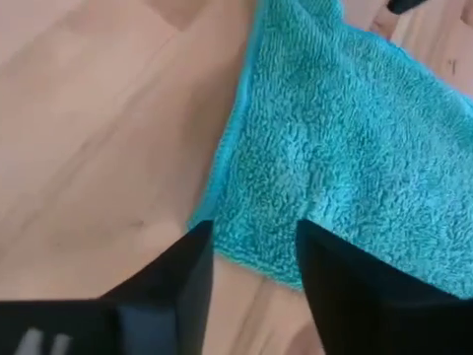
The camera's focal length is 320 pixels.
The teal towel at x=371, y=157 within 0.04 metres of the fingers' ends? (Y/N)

N

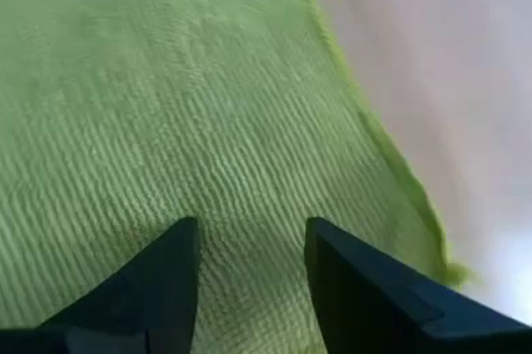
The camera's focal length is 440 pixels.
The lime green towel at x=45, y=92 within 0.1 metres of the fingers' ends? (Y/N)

Y

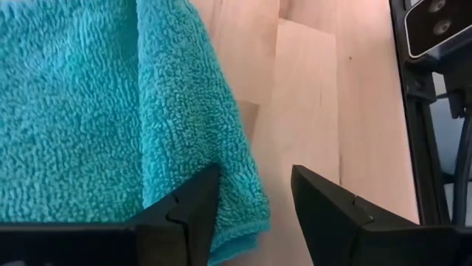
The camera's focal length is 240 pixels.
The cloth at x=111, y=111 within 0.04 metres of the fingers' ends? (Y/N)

N

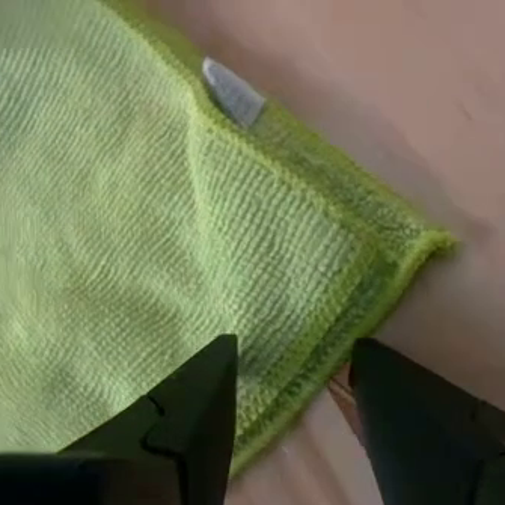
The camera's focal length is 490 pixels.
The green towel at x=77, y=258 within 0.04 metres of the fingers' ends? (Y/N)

N

